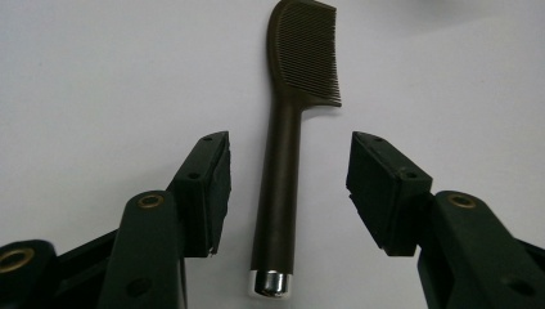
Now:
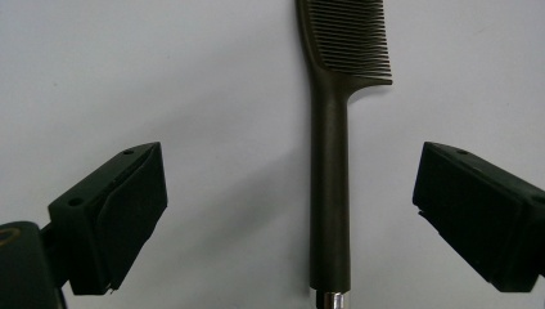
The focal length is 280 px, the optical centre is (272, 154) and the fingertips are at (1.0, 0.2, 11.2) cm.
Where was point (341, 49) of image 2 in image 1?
[299, 72]
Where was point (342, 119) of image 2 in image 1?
[296, 120]
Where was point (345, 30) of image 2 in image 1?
[303, 58]
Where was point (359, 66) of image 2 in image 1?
[314, 87]
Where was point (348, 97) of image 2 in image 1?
[304, 109]
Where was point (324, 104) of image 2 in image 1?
[282, 107]
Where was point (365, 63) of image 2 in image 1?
[319, 86]
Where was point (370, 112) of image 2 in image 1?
[323, 129]
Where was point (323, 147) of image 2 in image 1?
[276, 141]
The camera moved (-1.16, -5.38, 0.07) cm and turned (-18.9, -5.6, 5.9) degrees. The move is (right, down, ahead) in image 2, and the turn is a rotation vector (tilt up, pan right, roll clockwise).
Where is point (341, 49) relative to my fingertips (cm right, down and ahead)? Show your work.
In image 1: (299, 72)
Lens distortion: small
With the camera's turn undone = (299, 72) rotated by (18.9, 5.6, -5.9) degrees = (319, -50)
Disparity in y = -50 - 49 = -99 px
Pixels from centre = -50 - 154 = -204 px
Depth = (focal length · move down - pixels from centre · move ahead) / disparity = (280 · (-5.38) - (-204) · 0.07) / (-99) = (-1506.4 - (-14.28)) / (-99) = -1492.12 / (-99) = 15.1 cm
Right of the camera = (x - centre x) · depth / focal length = (341 - 272) · 15.1 / 280 = 3.7 cm
Down from the camera = (y - centre y) · depth / focal length = (49 - 154) · 15.1 / 280 = -5.7 cm
Offset = (right, down, depth) - fingertips = (3.7, -5.7, 15.1) - (1.0, 0.2, 11.2) = (2.7, -5.9, 3.9) cm
If I closed now, would that point be between the fingertips? no
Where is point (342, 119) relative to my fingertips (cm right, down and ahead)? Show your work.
In image 1: (296, 120)
Lens distortion: small
With the camera's turn undone = (296, 120) rotated by (18.9, 5.6, -5.9) degrees = (319, 13)
Disparity in y = 13 - 119 = -106 px
Pixels from centre = 13 - 154 = -141 px
Depth = (focal length · move down - pixels from centre · move ahead) / disparity = (280 · (-5.38) - (-141) · 0.07) / (-106) = (-1506.4 - (-9.87)) / (-106) = -1496.53 / (-106) = 14.1 cm
Right of the camera = (x - centre x) · depth / focal length = (342 - 272) · 14.1 / 280 = 3.5 cm
Down from the camera = (y - centre y) · depth / focal length = (119 - 154) · 14.1 / 280 = -1.8 cm
Offset = (right, down, depth) - fingertips = (3.5, -1.8, 14.1) - (1.0, 0.2, 11.2) = (2.5, -2.0, 2.9) cm
If I closed now, would that point be between the fingertips? no
